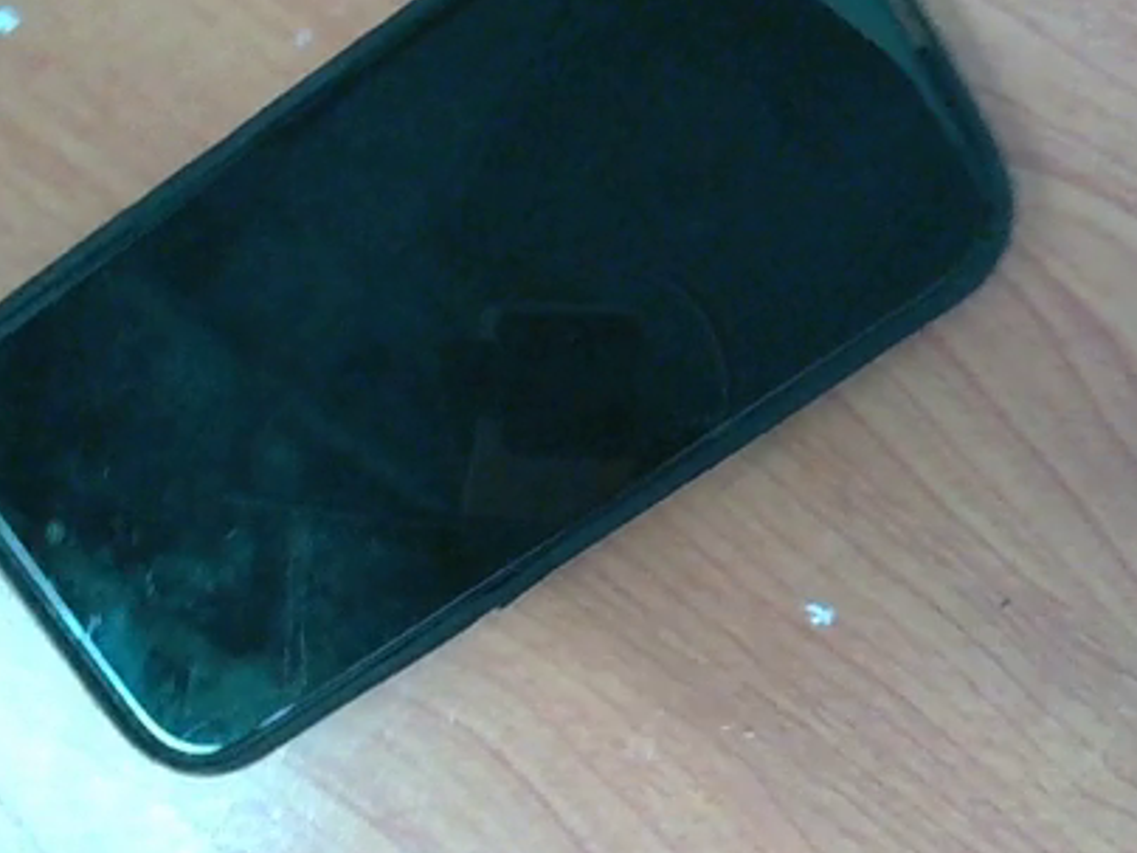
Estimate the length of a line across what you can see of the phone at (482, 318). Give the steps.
Physical size ~ 7.6 cm
Endpoints: (318, 74), (620, 522)
Size in pixels = sqrt((620 - 318)**2 + (522 - 74)**2) = 540 px
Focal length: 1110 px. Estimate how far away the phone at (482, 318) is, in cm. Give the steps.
Depth = focal length * physical size / size in pixels = 1110 * 7.6 / 540 = 15.6 cm
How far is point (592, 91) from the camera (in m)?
0.15
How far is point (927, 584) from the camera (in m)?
0.17
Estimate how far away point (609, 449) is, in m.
0.16
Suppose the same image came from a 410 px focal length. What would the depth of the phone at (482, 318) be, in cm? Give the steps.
Depth = focal length * physical size / size in pixels = 410 * 7.6 / 540 = 5.8 cm
